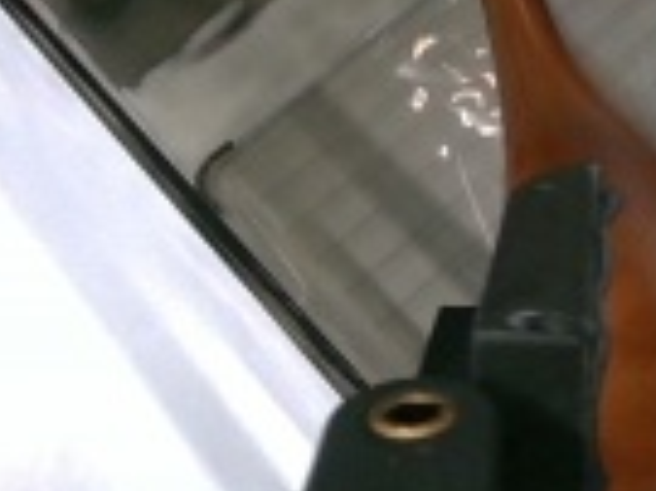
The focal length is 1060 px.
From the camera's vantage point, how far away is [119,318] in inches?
9.15

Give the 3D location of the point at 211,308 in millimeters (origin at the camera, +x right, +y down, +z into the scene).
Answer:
(-22, 12, 226)

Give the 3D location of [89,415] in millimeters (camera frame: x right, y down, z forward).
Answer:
(-44, 32, 224)

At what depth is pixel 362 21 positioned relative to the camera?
0.246 meters

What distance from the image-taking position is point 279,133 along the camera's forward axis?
241 millimetres

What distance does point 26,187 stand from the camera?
25.7 centimetres

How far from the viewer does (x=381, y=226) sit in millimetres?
222

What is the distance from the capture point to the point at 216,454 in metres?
0.210

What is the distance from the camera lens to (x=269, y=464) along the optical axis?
0.206 metres

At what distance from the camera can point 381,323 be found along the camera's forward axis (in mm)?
211

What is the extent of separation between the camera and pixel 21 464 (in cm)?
22.4

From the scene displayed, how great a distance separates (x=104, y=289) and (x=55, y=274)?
0.013 meters

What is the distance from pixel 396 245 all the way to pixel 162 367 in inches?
2.00

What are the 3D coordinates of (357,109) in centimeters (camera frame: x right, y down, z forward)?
(0.7, -3.0, 23.8)
